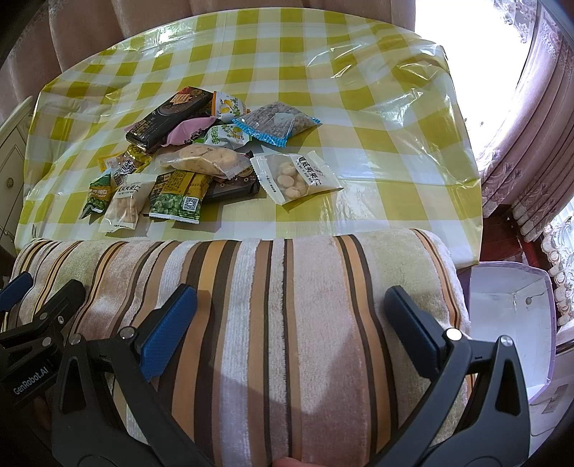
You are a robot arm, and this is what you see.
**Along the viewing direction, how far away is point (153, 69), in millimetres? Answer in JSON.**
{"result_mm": 387}

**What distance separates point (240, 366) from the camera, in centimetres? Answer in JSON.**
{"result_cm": 8.6}

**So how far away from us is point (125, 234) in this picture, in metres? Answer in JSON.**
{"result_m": 0.192}

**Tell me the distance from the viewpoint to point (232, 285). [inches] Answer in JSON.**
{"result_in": 4.6}

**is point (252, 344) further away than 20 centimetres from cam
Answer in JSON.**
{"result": false}

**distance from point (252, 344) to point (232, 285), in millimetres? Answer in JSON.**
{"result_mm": 35}

